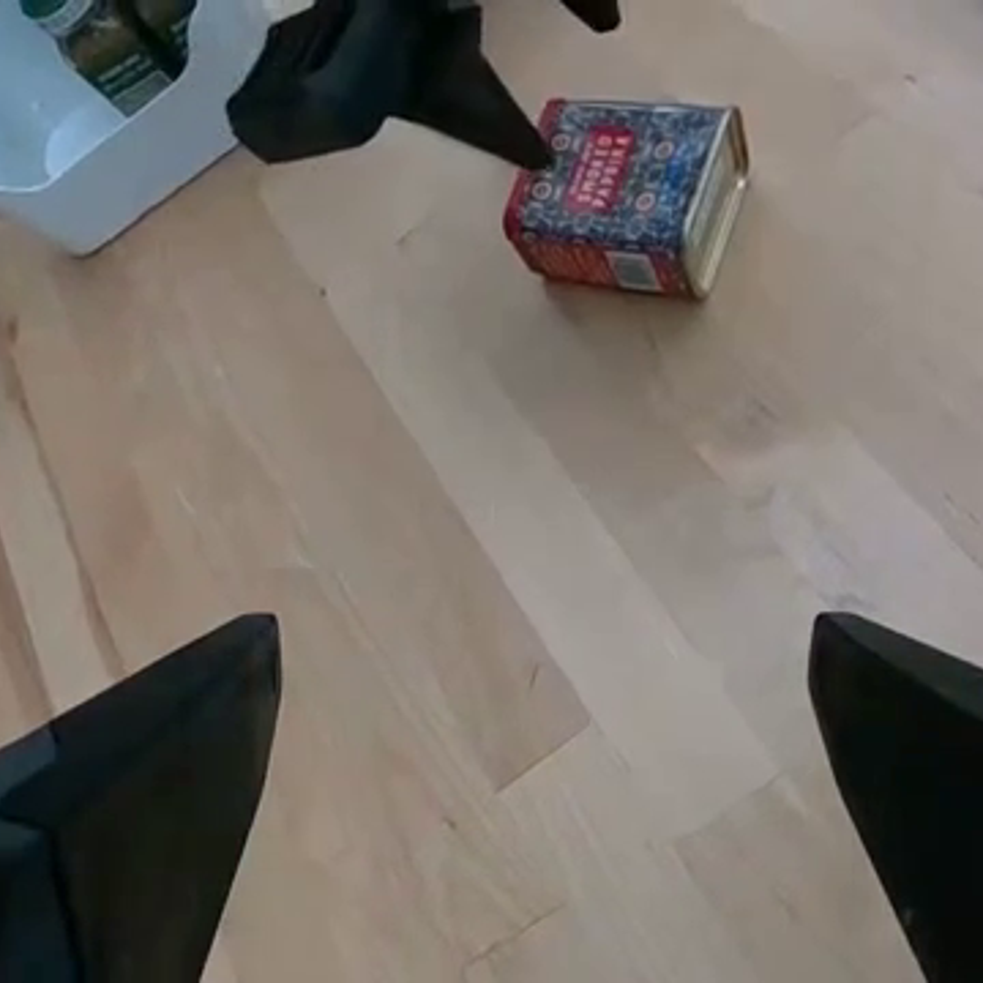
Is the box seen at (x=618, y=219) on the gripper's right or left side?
To line up with the box seen at (x=618, y=219), the gripper must shift right.
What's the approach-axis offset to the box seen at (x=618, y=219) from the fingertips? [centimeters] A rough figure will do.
The gripper's remaining advance to be level with the box seen at (x=618, y=219) is 26 cm.
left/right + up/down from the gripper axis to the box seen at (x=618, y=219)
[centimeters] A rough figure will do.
To center the box seen at (x=618, y=219) on the tool axis, the gripper moves 5 cm right and 4 cm up.
